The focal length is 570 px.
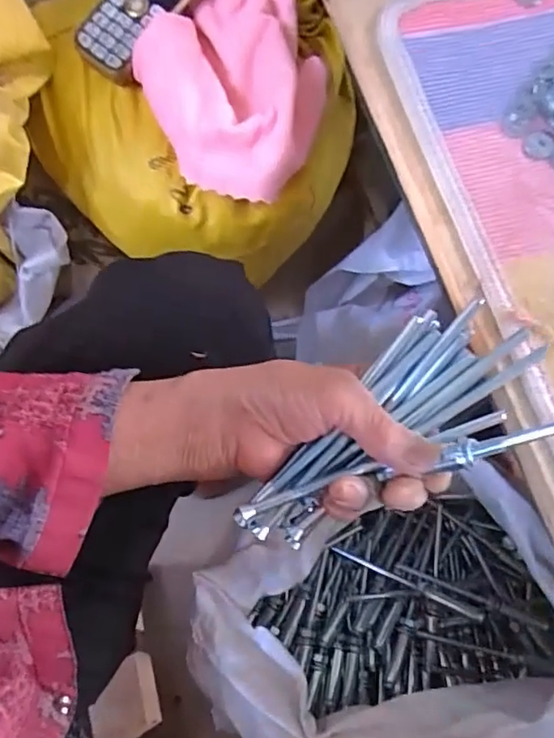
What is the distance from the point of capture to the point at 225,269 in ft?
1.339

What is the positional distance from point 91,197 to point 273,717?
1.505 ft

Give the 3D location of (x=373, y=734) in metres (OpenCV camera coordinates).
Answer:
(0.066, 0.253, 0.362)

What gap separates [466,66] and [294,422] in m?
0.296

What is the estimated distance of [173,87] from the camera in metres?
0.485

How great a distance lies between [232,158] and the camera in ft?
1.539

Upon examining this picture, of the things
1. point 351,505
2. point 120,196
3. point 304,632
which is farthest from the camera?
point 120,196

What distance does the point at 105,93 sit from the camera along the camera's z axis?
0.510 meters

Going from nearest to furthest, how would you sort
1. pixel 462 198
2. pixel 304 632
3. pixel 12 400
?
pixel 12 400, pixel 462 198, pixel 304 632

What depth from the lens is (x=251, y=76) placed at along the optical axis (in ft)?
1.649

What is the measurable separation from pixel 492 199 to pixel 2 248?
44.6 cm

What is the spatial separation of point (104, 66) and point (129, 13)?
0.146 ft

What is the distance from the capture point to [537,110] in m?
0.411

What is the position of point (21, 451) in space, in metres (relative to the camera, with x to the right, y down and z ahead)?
(-0.139, 0.048, 0.311)

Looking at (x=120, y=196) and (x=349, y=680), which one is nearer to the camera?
(x=349, y=680)

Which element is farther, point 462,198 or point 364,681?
point 364,681

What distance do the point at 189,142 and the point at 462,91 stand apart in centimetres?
20.6

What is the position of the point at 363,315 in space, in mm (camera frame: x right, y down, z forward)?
(98, -53, 664)

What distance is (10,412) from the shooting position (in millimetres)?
315

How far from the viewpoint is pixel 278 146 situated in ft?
1.557

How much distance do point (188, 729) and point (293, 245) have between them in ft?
2.040

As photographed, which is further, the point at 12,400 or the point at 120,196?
the point at 120,196

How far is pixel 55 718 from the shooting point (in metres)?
0.335
